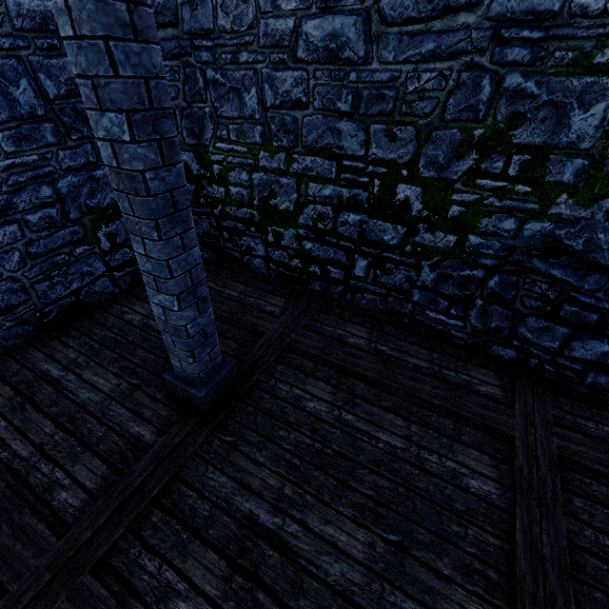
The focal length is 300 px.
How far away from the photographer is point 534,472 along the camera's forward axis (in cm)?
274

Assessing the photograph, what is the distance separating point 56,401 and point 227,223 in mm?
3414

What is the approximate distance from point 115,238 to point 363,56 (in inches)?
161

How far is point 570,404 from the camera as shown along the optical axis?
337 centimetres

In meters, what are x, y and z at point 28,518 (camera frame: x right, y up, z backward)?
(-2.16, -1.67, -2.38)

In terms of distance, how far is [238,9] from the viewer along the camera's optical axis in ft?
11.3

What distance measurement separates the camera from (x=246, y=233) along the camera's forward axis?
16.9ft

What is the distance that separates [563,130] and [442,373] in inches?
104

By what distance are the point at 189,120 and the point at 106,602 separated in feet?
17.5

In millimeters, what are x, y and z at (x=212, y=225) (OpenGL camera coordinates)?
(-1644, 1423, -5453)

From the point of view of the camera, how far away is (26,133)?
11.1ft

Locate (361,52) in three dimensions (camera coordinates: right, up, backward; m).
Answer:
(0.58, 2.57, -3.11)

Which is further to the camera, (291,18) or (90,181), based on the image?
(90,181)

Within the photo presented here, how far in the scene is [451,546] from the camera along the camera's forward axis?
7.61ft

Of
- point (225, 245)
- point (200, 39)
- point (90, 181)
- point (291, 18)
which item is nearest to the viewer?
point (291, 18)

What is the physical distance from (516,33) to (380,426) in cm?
369

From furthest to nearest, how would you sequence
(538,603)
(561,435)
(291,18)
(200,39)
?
(200,39), (291,18), (561,435), (538,603)

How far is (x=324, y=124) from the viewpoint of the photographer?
11.9 feet

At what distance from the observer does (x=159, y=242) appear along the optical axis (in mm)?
2133

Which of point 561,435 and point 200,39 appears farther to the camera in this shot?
point 200,39

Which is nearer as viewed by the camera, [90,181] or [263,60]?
[263,60]

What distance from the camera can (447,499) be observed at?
2586 millimetres

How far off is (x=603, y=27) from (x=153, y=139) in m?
3.39
